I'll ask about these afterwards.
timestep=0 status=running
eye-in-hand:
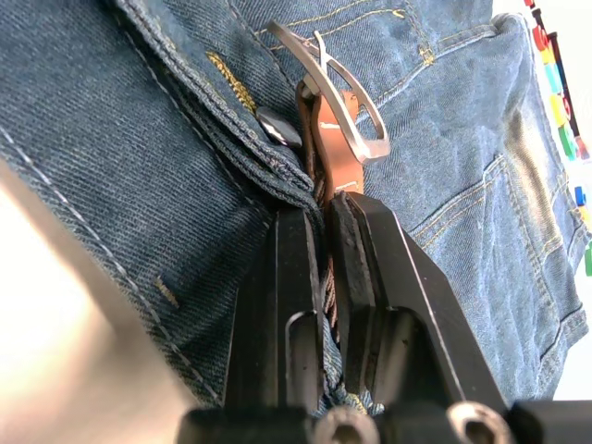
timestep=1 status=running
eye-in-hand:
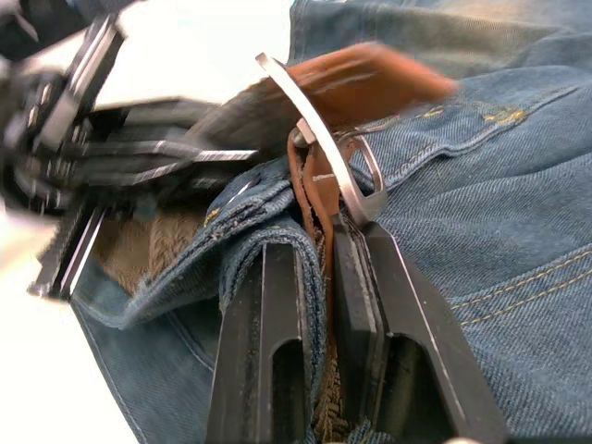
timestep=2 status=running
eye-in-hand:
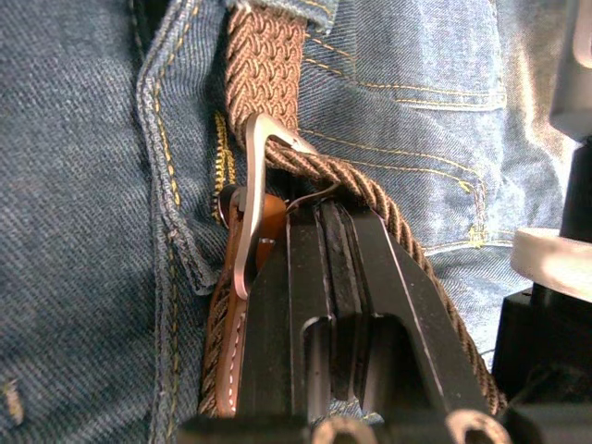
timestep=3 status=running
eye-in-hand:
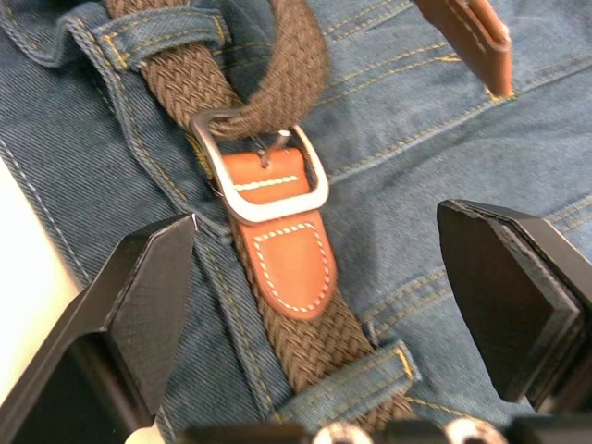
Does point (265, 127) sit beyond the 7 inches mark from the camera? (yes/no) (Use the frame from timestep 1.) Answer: No
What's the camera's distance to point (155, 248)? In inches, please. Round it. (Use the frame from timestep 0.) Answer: About 3 inches
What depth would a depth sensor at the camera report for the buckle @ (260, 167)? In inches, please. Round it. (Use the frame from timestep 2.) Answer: About 3 inches
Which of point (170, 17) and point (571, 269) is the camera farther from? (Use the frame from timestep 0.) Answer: Point (571, 269)
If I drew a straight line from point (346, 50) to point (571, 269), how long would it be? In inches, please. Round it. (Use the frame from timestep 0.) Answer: About 12 inches
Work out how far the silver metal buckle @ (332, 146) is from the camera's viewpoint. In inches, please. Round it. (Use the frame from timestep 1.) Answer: About 3 inches
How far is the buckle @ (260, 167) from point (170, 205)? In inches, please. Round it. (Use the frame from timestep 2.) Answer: About 1 inch
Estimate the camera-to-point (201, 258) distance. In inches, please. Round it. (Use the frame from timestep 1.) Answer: About 3 inches
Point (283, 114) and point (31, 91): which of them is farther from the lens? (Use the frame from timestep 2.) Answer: Point (283, 114)
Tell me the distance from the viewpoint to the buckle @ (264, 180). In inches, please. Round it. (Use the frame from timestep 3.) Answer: About 5 inches
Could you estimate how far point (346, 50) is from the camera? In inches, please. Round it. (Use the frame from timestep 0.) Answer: About 6 inches
